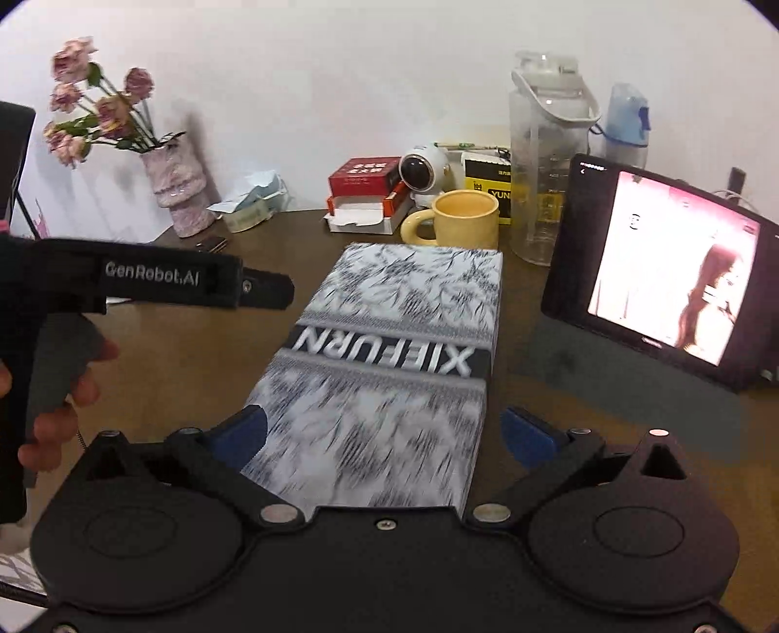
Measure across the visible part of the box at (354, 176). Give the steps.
Physical size ≈ 11.5 cm
Opposite edges: (329, 177), (399, 176)
Size in pixels = √((399 - 329)² + (177 - 176)²) = 70 px
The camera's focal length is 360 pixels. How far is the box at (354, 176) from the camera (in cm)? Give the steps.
Depth = focal length × physical size / size in pixels = 360 × 11.5 / 70 = 59.1 cm
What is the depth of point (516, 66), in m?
0.323
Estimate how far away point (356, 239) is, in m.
0.588
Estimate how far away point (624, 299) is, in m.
0.326
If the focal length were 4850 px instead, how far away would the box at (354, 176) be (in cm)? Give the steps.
Depth = focal length × physical size / size in pixels = 4850 × 11.5 / 70 = 796.8 cm
